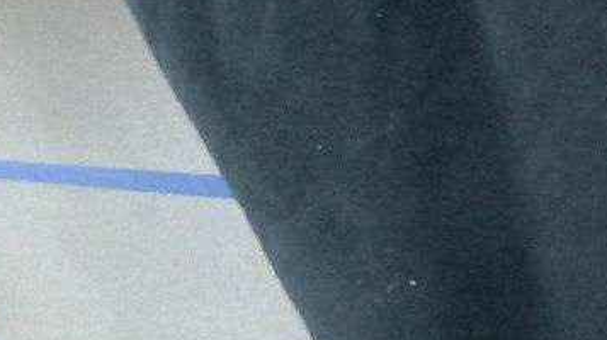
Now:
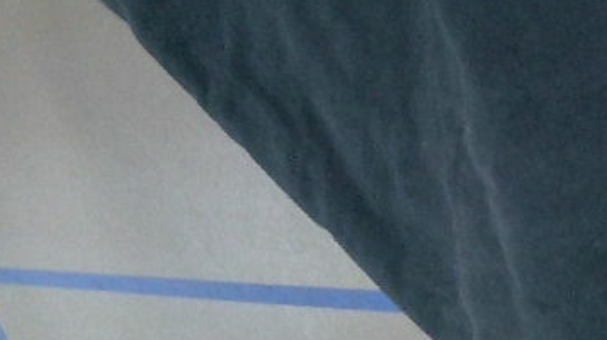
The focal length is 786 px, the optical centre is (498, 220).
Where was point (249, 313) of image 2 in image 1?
[196, 209]
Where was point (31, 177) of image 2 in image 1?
out of view
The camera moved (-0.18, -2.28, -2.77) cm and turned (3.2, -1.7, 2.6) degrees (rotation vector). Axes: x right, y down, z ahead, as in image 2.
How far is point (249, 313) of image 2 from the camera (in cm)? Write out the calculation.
Match in image 1: (196, 209)
Lens distortion: small
Without the rotation = (196, 209) rotated by (-3.2, 1.7, -2.6) degrees = (223, 266)
Parallax in y = 266 − 313 = -47 px
Pixels from centre = 266 − 220 = 46 px
Depth = (focal length × move down − pixels from centre × move ahead) ÷ parallax = (786 × (-2.28) − 46 × (-2.77)) ÷ (-47) = (-1792.08 − (-127.42)) ÷ (-47) = -1664.66 ÷ (-47) = 35.4 cm
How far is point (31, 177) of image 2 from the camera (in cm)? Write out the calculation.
Match in image 1: out of view, so can't triangulate
Depth by eye ≈ 37.0 cm
